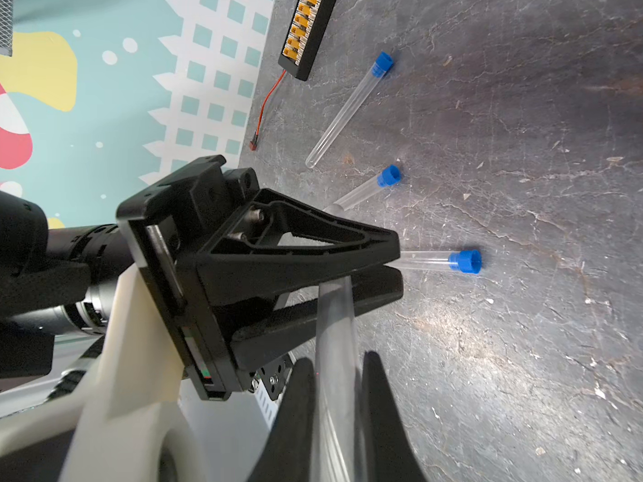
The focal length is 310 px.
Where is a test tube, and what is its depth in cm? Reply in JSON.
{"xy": [383, 62], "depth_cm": 30.9}
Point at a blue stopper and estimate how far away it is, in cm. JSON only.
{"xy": [389, 178], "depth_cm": 29.3}
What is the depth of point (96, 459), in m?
0.066
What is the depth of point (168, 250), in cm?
12.1
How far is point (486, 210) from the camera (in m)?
0.233
